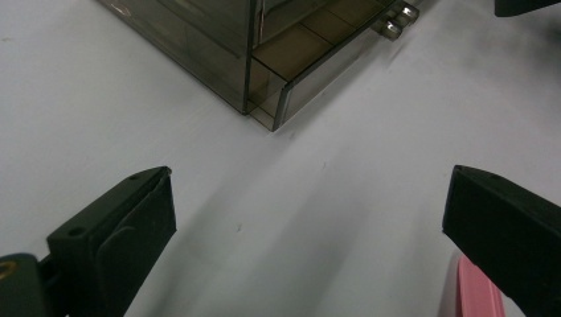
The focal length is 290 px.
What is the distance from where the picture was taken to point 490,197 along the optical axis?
7.4 cm

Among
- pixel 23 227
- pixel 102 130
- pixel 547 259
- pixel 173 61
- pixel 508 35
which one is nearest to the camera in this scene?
pixel 547 259

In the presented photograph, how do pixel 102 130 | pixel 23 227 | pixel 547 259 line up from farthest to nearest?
pixel 102 130, pixel 23 227, pixel 547 259

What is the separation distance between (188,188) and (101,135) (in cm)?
4.8

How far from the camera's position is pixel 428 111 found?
17.3 centimetres

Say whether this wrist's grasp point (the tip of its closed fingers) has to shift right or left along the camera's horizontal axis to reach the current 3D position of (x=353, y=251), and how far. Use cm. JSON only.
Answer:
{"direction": "right", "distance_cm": 2.2}

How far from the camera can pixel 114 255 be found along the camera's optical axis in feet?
0.200

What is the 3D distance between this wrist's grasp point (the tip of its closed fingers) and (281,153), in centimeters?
3.0

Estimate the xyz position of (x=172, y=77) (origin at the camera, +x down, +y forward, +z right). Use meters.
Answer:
(-0.043, 0.152, -0.057)

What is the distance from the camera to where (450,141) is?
0.537ft

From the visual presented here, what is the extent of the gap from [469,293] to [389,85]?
119 millimetres

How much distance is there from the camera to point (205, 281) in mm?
108

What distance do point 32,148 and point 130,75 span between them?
0.054 metres

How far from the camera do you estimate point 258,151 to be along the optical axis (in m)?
0.139

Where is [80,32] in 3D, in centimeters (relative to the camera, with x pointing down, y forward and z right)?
(-6.9, 15.6, -11.0)

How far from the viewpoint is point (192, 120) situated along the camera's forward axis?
0.141m

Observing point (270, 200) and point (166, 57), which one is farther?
point (166, 57)

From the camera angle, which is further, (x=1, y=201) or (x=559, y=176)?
(x=559, y=176)

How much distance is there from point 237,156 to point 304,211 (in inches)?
1.60

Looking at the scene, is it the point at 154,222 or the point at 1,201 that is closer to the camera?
the point at 154,222

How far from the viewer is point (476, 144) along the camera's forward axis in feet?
0.546

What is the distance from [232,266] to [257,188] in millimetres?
35

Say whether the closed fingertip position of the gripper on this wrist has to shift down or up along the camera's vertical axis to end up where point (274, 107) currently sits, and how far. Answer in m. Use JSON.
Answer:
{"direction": "up", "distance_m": 0.031}

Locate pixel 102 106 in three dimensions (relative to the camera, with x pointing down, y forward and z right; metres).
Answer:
(-0.025, 0.136, -0.085)

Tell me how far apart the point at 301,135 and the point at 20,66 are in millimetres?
142

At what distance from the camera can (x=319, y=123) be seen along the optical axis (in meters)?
0.154

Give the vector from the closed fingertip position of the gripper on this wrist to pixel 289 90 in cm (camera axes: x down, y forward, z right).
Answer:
(-3.6, 0.6, -0.6)
